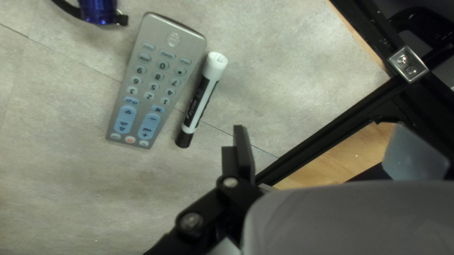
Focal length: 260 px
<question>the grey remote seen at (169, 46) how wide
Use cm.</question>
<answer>4.7 cm</answer>
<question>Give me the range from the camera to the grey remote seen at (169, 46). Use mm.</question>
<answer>189 mm</answer>
